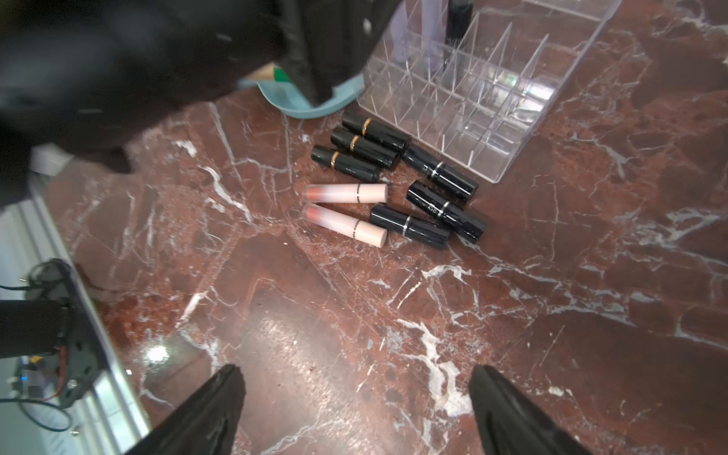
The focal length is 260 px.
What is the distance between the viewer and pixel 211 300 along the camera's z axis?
0.300m

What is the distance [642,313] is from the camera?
0.192 metres

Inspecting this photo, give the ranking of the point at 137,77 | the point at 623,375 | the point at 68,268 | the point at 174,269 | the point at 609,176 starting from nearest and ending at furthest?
the point at 137,77 → the point at 623,375 → the point at 609,176 → the point at 174,269 → the point at 68,268

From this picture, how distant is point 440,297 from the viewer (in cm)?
23.3

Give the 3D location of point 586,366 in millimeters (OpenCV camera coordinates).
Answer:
(175, 97, 194)

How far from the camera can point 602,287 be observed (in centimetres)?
20.2

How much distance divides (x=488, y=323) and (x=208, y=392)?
0.213 metres

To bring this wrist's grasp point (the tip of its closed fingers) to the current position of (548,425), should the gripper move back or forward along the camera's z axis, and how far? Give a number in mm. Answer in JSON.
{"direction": "back", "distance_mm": 30}

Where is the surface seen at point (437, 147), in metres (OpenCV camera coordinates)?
(0.085, -0.079, 0.265)

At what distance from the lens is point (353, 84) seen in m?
0.306

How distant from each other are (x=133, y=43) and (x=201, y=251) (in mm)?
266

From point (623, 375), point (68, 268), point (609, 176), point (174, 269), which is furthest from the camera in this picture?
point (68, 268)

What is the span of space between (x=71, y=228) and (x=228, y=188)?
0.297m

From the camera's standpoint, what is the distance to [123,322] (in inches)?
12.99

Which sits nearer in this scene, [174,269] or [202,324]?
[202,324]

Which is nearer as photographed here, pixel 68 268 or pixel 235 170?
pixel 235 170

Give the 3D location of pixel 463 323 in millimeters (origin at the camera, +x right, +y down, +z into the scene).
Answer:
(94, 77, 223)

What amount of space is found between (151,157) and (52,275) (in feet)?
0.678

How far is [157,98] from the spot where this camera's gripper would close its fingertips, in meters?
0.136

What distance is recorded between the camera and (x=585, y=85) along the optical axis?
240 millimetres

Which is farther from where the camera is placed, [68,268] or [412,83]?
[68,268]

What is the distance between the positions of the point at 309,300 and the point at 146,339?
0.221 metres

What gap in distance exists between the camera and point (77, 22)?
8.9cm

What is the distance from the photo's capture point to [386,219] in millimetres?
245

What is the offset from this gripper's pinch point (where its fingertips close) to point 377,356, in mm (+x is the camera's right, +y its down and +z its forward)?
(20, 59, 140)

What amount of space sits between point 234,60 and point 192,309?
0.930 ft

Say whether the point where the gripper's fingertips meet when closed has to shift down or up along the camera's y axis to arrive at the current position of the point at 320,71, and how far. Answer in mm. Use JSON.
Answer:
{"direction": "up", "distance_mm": 119}
